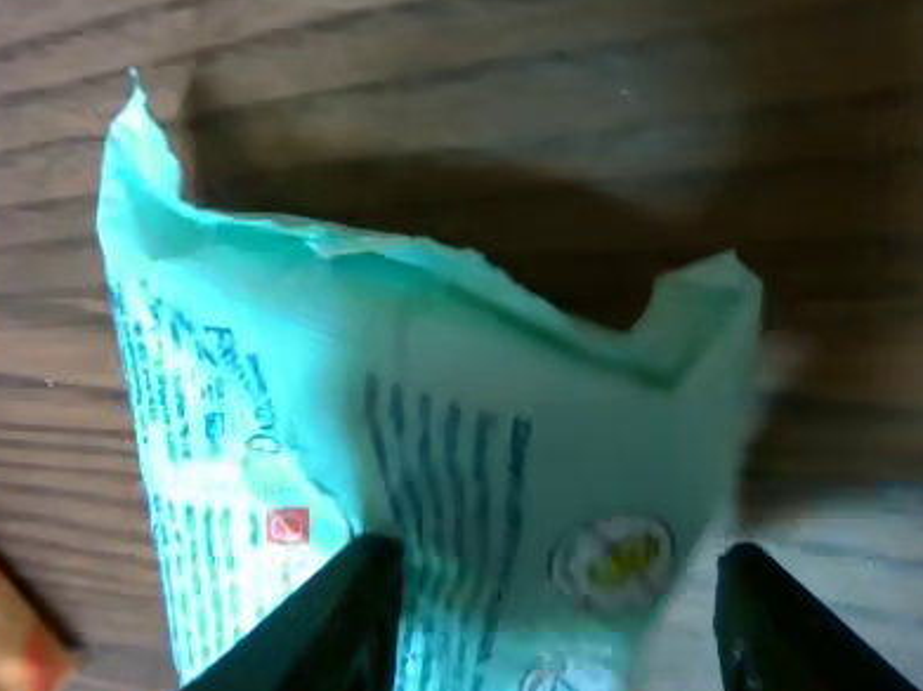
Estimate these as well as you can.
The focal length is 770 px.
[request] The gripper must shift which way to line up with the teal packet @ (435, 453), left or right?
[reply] left
